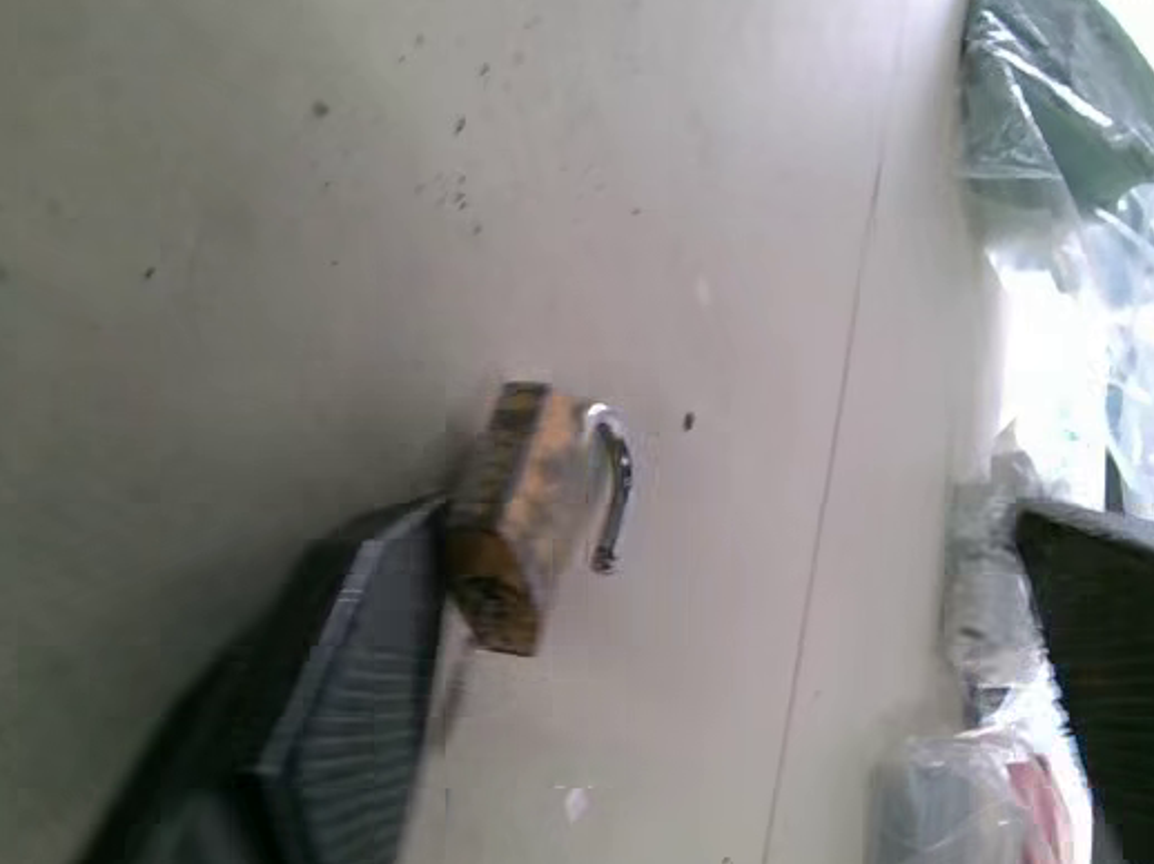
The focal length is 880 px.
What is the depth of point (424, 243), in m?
0.106
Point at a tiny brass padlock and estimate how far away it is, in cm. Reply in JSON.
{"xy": [546, 450], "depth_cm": 9.5}
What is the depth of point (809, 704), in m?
0.251
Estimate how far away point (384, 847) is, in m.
0.073
